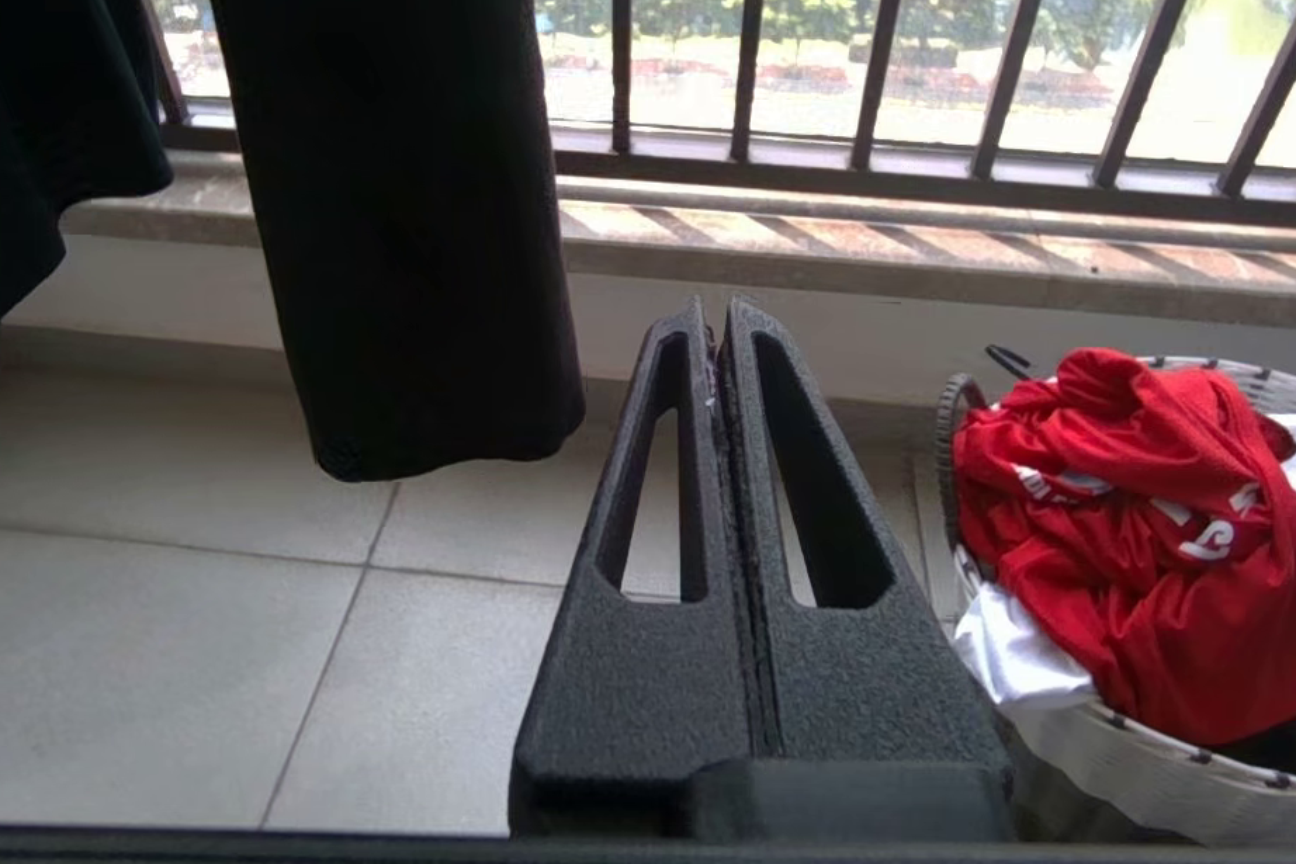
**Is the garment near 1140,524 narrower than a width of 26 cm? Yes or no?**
yes

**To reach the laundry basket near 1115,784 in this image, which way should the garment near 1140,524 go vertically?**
down

